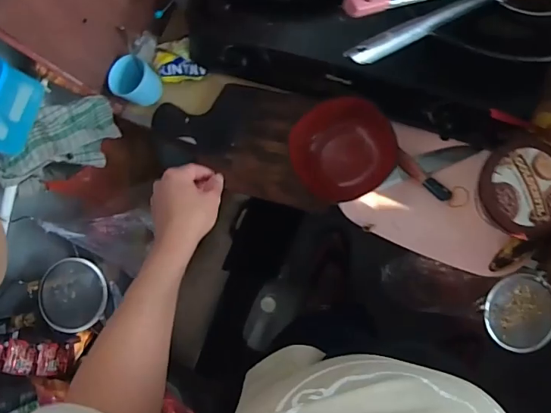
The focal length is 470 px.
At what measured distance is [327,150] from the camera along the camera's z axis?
2.316 ft

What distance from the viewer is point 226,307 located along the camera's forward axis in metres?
1.303

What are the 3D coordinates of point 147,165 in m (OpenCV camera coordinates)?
(-0.300, -0.092, 1.061)

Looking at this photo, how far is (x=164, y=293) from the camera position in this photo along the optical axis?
49.2 centimetres

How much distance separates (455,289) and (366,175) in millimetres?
291

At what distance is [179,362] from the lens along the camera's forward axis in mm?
1343

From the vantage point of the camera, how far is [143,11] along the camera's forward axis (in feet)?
2.551

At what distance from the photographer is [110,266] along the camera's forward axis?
39.52 inches

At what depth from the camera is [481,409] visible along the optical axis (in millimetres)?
371

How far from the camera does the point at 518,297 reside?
594 millimetres

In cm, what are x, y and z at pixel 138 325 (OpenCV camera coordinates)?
(-14.2, 11.9, 44.9)

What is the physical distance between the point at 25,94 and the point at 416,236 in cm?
64.4

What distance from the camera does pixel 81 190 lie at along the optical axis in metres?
0.847

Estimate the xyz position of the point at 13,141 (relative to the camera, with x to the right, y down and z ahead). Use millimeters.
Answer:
(-419, -95, 648)
